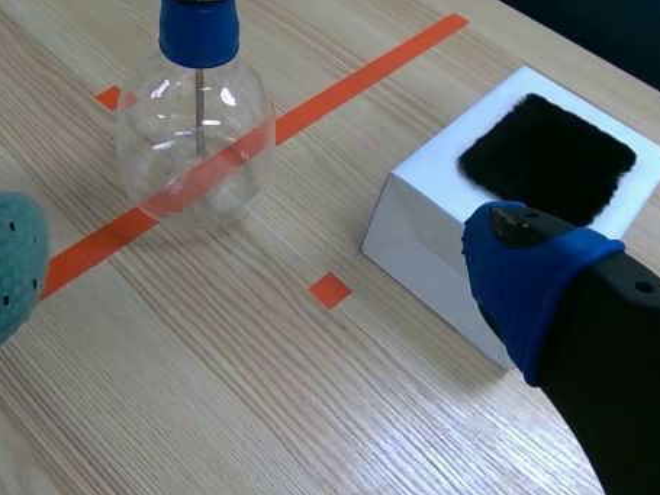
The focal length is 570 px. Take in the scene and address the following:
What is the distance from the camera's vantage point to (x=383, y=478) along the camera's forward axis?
11.55 inches

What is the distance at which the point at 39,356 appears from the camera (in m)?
0.294

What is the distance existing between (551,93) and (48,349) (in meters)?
0.337

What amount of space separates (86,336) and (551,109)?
305mm

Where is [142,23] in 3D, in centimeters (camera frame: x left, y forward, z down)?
(15.7, 45.7, -18.8)

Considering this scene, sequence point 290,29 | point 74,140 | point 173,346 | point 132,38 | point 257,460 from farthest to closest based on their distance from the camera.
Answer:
point 290,29 → point 132,38 → point 74,140 → point 173,346 → point 257,460

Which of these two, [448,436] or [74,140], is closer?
[448,436]

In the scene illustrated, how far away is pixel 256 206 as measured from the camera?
1.221 ft

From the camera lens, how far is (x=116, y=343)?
30.5cm

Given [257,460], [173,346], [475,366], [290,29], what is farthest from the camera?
[290,29]

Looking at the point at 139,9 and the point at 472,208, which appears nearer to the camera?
the point at 472,208

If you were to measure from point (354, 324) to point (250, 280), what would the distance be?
0.220ft

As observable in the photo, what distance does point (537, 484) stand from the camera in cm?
30.6

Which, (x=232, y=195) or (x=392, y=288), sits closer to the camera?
(x=232, y=195)

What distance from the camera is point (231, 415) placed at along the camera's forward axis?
29.6 cm

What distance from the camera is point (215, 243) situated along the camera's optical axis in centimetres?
35.2

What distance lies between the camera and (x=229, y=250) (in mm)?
351

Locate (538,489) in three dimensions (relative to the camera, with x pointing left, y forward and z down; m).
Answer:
(-0.107, 0.304, 0.124)

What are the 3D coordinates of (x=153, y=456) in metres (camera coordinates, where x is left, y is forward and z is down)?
(0.086, 0.278, 0.101)

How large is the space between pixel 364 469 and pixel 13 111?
0.328 m

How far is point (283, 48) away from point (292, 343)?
0.266m

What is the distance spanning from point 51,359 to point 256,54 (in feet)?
0.942

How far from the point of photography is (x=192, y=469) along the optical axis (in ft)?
0.914
